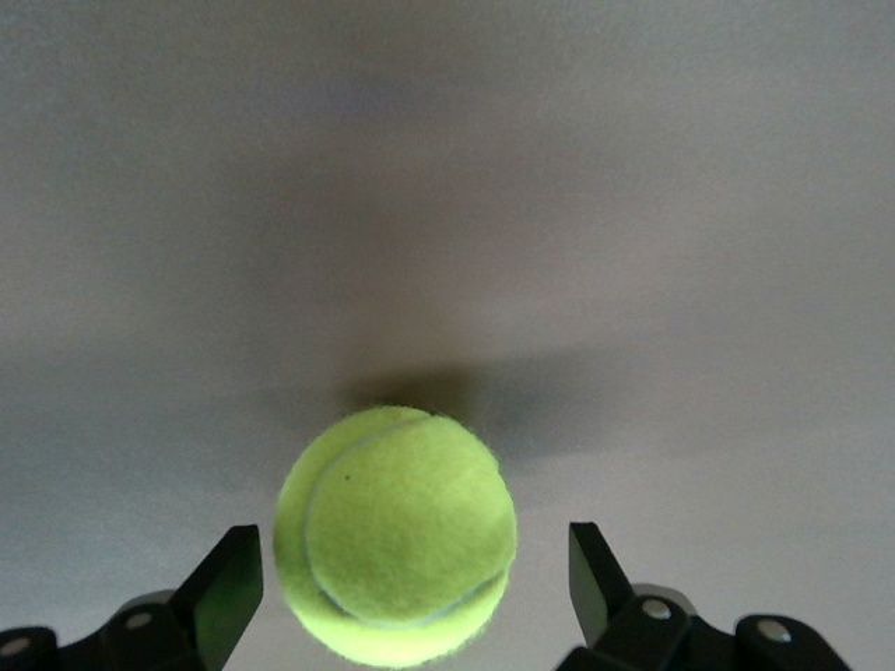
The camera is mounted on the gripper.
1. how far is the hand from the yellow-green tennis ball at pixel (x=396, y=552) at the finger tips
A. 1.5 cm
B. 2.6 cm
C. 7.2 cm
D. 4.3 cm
D
